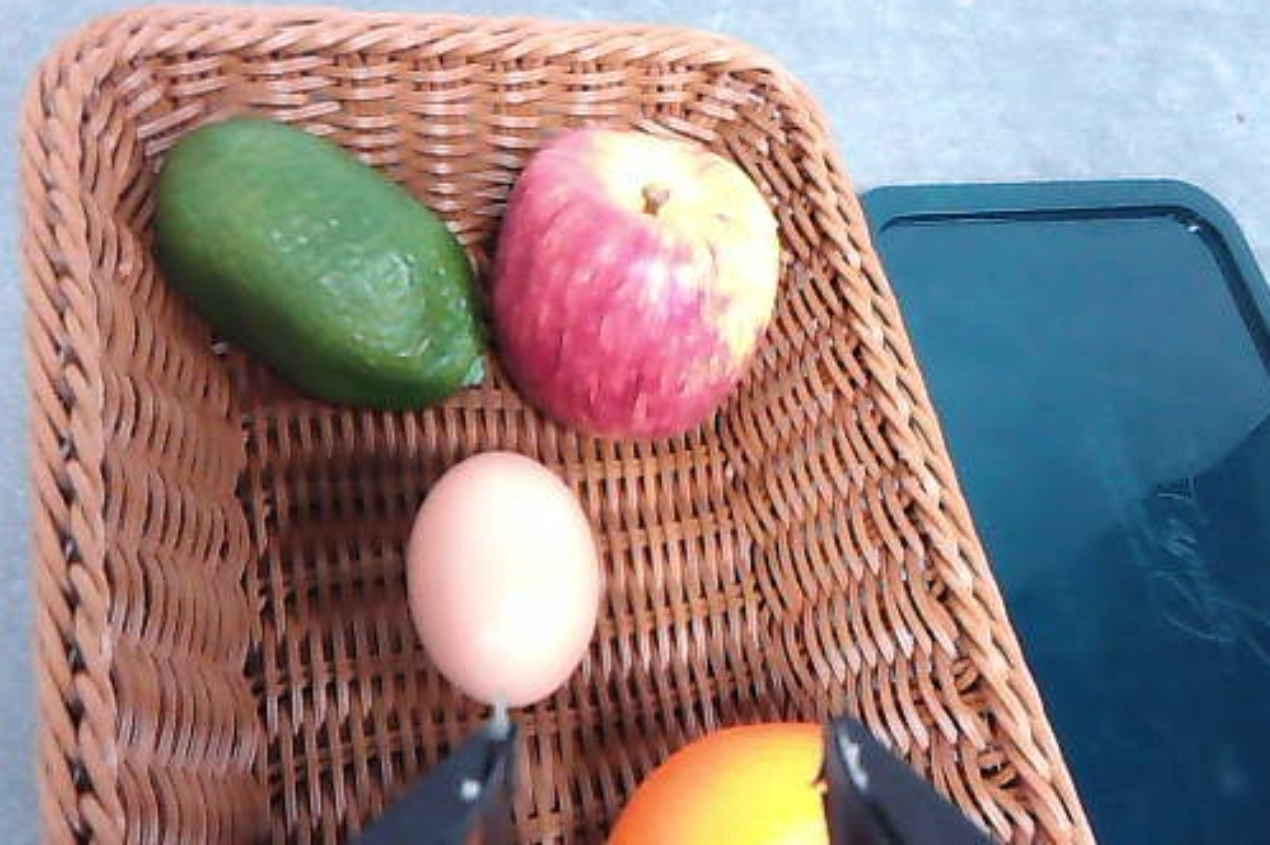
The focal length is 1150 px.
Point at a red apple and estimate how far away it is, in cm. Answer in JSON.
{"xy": [635, 286], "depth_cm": 26.1}
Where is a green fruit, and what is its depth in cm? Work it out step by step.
Pixel: (296, 248)
Endpoints: (261, 357), (386, 178)
Size in pixels = √((386 − 261)² + (357 − 178)²) = 218 px
True size ≈ 5.2 cm
Depth = focal length × true size ÷ size in pixels = 1150 × 5.2 ÷ 218 = 27.4 cm
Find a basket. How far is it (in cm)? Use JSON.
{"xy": [237, 688], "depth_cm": 25.8}
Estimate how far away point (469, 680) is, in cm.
25.1
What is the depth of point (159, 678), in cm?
22.7
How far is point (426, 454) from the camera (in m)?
0.303
